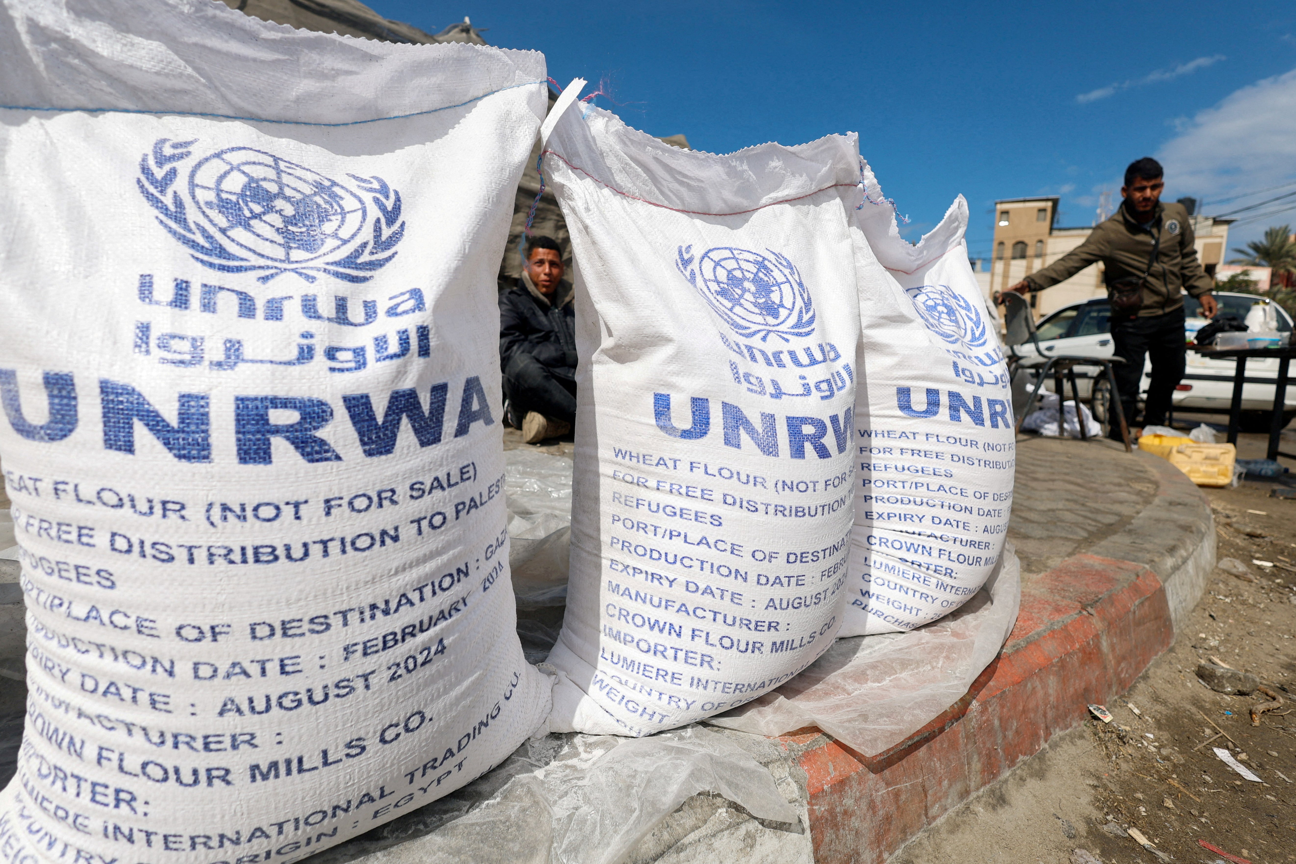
Input: need distance the point at x=983, y=481 to the boy in dark jacket near x=538, y=346
I need it in centimetres. No need to be exact.
Output: Approx. 222 centimeters
Input: From the point at x=892, y=632, how far is the point at x=890, y=589, in centimetres? No need to be exact.
Output: Approx. 10 centimeters
Input: what depth is the boy in dark jacket at
I need it in centimetres. No need to be exact.
Output: Approx. 345 centimeters
Input: If I'm looking through this camera, how far away is the point at x=344, y=136, in centimetres? No need to be exact.
Output: Approx. 115 centimeters
Input: Estimate the camera's range to the point at x=892, y=632. I need it in centimetres. No need to be exact.
Output: Approx. 162 centimeters
